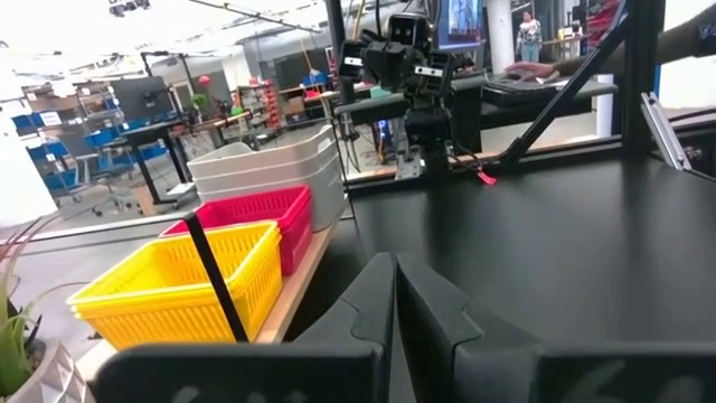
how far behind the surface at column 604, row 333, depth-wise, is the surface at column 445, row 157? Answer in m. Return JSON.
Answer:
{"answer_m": 0.366}
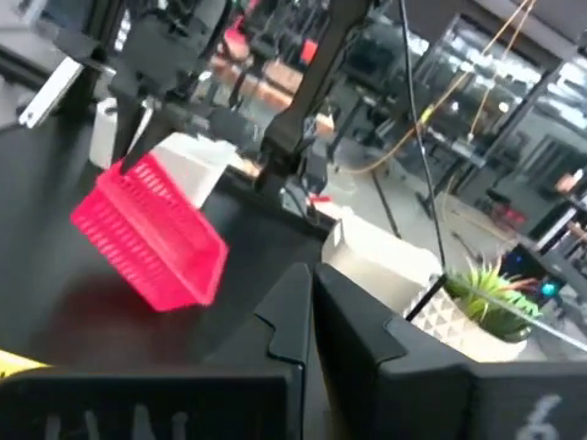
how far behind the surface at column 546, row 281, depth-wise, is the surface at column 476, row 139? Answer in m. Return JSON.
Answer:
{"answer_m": 1.332}
